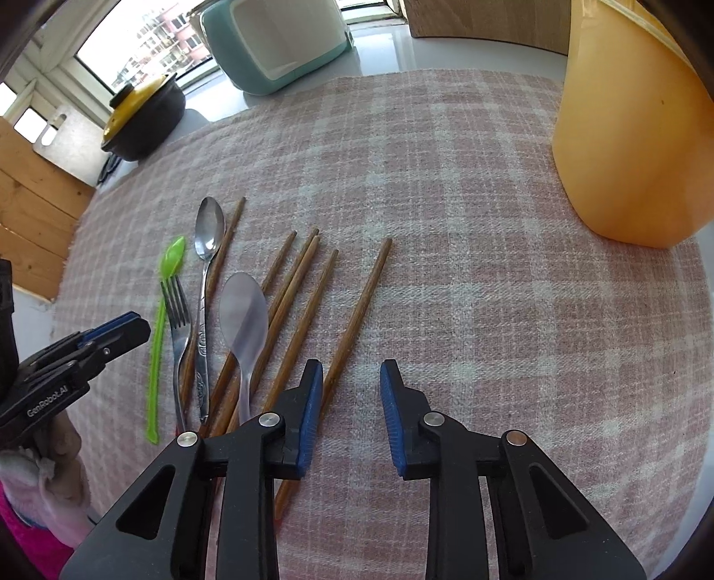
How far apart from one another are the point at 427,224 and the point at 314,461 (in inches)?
5.66

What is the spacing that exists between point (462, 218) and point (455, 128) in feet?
0.266

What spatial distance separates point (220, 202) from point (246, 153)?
0.054 meters

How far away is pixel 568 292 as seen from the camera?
0.115m

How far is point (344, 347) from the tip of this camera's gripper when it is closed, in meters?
0.014

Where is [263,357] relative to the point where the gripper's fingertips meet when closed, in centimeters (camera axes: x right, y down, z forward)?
(-5.1, -0.3, 1.8)

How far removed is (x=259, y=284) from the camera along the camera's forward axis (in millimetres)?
165

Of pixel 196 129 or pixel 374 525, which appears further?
pixel 196 129

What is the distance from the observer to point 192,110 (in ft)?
1.001

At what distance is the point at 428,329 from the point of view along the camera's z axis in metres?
0.132

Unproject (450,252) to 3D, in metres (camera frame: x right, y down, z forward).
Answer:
(0.053, -0.024, 0.139)

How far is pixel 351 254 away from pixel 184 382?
142mm

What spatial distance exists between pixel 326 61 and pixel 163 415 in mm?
386

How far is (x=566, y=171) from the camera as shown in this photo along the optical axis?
116mm

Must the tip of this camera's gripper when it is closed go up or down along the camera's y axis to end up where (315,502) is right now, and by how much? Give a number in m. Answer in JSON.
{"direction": "down", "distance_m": 0.076}

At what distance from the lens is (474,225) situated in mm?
139

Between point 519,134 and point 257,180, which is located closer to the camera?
point 519,134

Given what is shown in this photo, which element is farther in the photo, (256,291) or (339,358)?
(256,291)

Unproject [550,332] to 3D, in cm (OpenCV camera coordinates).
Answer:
(10.2, 1.8, 11.3)

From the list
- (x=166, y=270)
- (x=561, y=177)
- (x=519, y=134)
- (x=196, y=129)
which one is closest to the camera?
(x=561, y=177)

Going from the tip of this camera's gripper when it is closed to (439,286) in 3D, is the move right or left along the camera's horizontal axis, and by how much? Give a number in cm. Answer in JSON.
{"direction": "right", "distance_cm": 4.4}

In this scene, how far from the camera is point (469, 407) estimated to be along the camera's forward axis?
0.378 feet

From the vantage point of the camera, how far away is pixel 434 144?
0.530 ft

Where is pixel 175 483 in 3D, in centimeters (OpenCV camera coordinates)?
(-4.3, 4.6, 4.5)

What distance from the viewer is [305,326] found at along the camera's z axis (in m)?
0.147

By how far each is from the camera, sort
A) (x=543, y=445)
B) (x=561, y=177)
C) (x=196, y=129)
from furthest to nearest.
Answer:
(x=196, y=129), (x=561, y=177), (x=543, y=445)

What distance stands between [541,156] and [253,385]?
0.786 ft
